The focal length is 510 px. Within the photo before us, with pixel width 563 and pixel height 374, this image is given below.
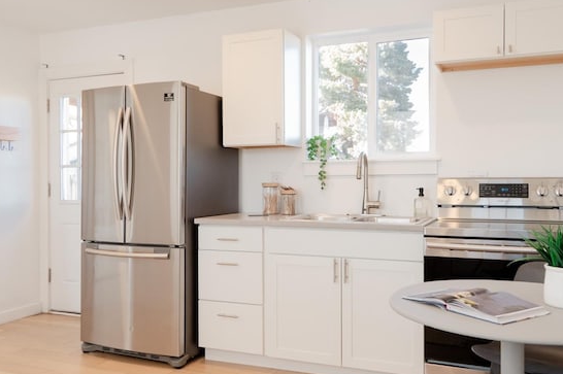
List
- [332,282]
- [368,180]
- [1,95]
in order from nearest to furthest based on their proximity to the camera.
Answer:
[332,282]
[368,180]
[1,95]

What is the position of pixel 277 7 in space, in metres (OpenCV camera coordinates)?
(-0.02, -1.26, 3.59)

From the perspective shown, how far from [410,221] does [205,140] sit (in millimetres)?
1381

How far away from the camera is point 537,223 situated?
106 inches

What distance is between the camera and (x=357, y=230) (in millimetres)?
2742

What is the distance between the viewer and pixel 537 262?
2168 mm

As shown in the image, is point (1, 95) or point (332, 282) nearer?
point (332, 282)

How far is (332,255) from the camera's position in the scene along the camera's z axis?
2.80 meters

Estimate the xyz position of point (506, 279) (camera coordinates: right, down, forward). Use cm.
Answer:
(104, 43, 233)

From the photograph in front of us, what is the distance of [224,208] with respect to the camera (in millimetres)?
3495

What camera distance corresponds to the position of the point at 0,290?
406cm

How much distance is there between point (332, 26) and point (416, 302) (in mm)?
2448

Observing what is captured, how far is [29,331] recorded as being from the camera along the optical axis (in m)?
3.85

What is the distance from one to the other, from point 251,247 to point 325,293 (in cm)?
52

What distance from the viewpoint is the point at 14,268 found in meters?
4.19

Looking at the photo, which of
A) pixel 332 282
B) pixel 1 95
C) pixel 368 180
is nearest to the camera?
pixel 332 282

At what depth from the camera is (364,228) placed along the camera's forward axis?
8.88 feet

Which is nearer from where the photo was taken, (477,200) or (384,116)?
(477,200)

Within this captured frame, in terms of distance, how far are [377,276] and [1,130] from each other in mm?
3079

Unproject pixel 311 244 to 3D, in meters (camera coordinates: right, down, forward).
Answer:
(0.17, 0.32, 2.86)

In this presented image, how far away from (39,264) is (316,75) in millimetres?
2849

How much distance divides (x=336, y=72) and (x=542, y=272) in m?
1.99
